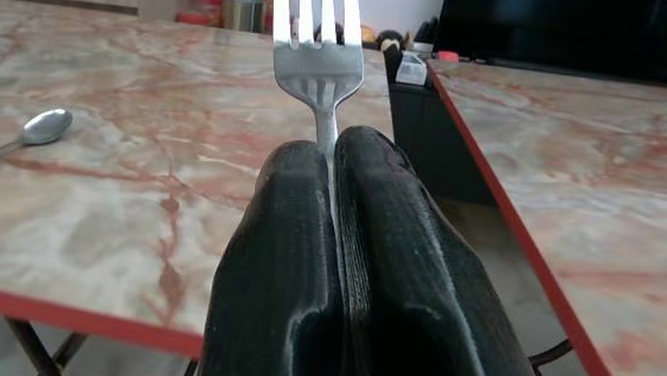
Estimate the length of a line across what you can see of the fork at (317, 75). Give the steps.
Actual size ≈ 2.3 cm
Opposite edges: (276, 77), (363, 74)
Size in the image = √((363 - 276)² + (77 - 74)²) = 87 px
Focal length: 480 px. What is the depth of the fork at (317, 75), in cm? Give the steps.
Distance from the camera = focal length × actual size / size in the image = 480 × 2.3 / 87 = 12.7 cm
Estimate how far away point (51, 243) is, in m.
0.334
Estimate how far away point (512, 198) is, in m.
0.468
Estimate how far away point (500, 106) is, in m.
0.781
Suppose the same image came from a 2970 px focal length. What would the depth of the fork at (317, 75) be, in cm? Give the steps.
Distance from the camera = focal length × actual size / size in the image = 2970 × 2.3 / 87 = 78.5 cm
